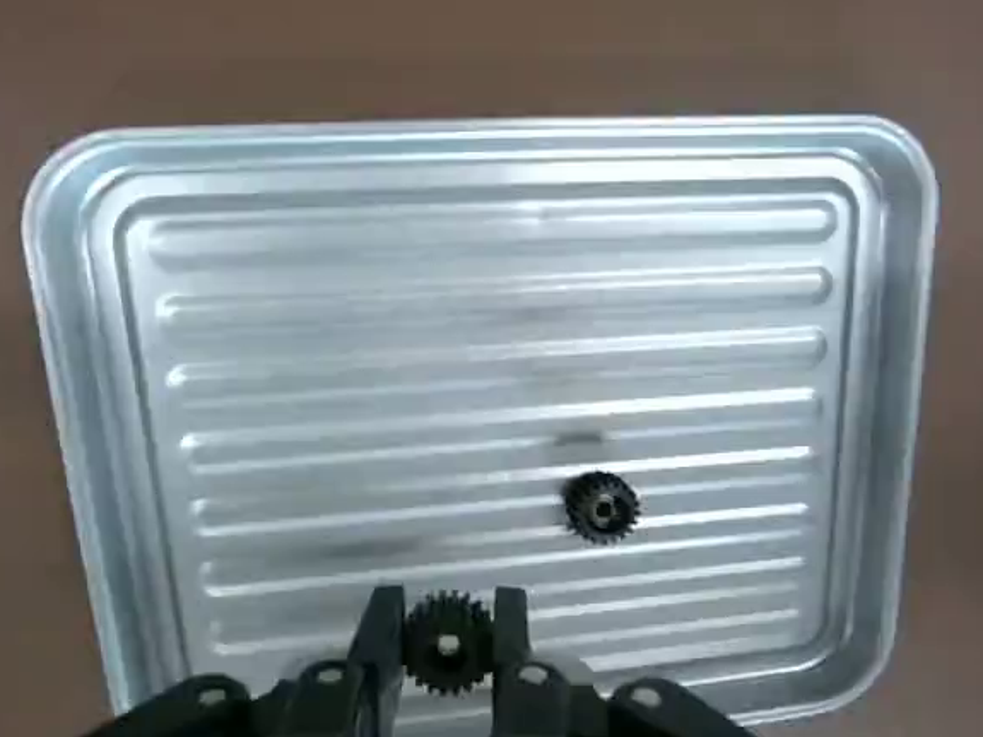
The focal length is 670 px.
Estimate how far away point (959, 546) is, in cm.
24.0
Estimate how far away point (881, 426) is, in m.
0.22
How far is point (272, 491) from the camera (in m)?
0.20
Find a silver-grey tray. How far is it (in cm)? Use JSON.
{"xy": [341, 347], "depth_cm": 19.4}
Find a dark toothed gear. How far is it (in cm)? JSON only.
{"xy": [447, 628], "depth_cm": 14.7}
